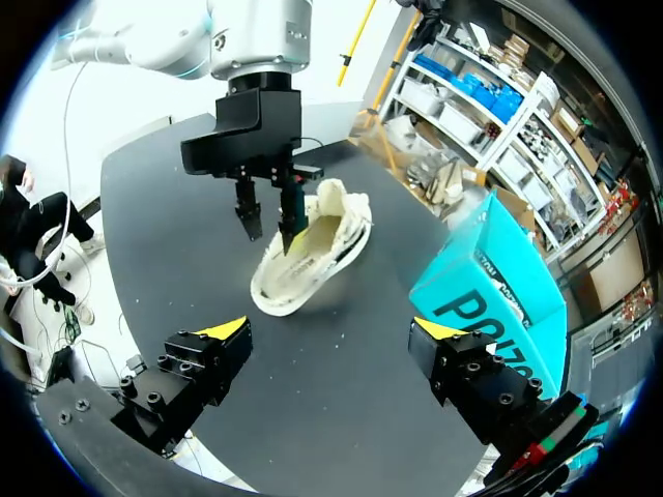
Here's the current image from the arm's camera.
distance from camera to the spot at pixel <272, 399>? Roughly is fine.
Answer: Approximately 23 cm.
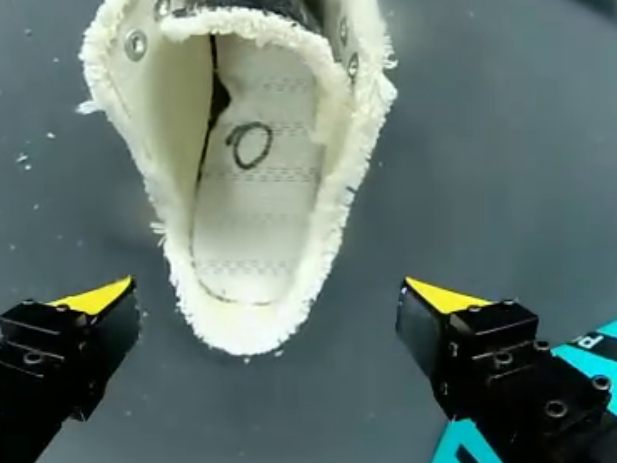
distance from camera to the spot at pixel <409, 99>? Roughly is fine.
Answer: Approximately 20 cm.
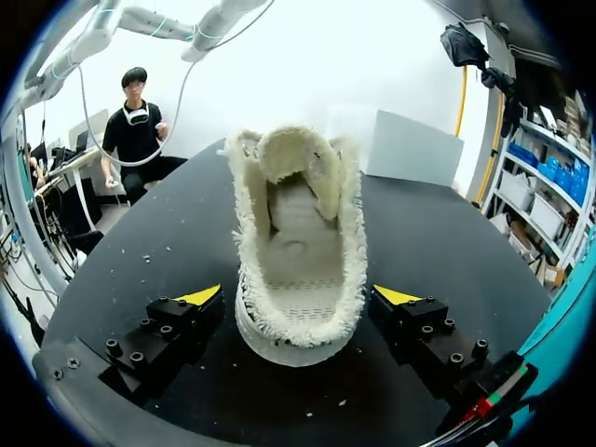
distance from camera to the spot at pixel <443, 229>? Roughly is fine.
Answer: Approximately 23 cm.
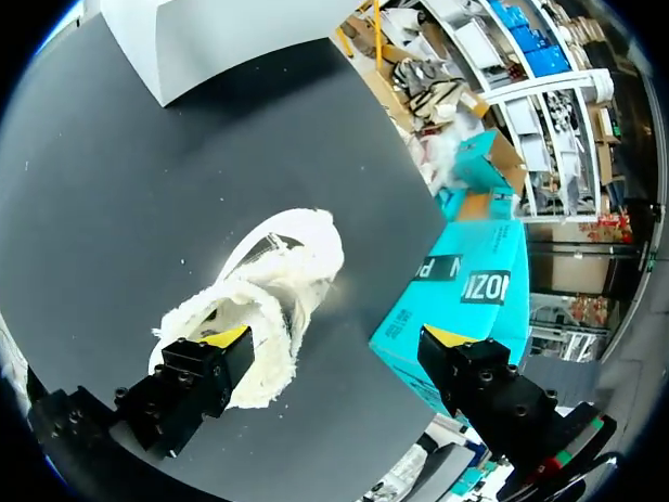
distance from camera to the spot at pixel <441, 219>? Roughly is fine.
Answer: Approximately 41 cm.
